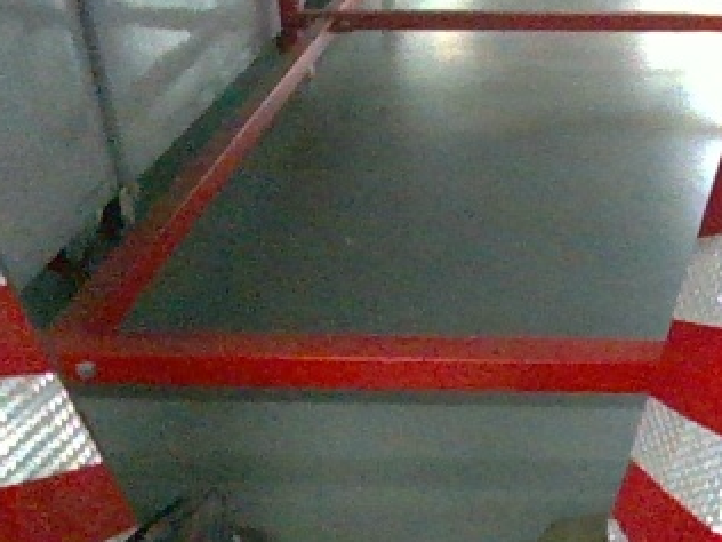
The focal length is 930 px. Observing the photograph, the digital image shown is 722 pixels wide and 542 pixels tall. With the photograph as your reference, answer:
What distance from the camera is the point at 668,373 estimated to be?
59.4cm

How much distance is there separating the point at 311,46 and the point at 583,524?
1351 millimetres

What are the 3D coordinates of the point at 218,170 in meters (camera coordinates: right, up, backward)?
(-0.197, 0.142, -1.382)

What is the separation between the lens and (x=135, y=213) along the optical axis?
4.874 ft

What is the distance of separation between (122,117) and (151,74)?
5.28 inches

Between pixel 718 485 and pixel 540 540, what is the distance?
1.091 feet

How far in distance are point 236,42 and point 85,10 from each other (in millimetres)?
634

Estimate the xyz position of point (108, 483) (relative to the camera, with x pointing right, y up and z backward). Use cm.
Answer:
(-17.0, -14.7, -66.5)

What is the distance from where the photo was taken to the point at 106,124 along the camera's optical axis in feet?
4.540

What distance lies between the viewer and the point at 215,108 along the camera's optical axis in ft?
6.130

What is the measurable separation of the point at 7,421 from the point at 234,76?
1421 mm

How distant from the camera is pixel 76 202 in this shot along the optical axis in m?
1.303

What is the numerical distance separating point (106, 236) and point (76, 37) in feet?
0.949

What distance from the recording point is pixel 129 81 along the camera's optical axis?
57.06 inches

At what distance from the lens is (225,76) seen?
6.126 feet

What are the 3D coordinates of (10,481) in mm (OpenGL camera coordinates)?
(-207, -128, -593)

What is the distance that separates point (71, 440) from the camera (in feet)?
2.082

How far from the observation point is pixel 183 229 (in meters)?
1.252
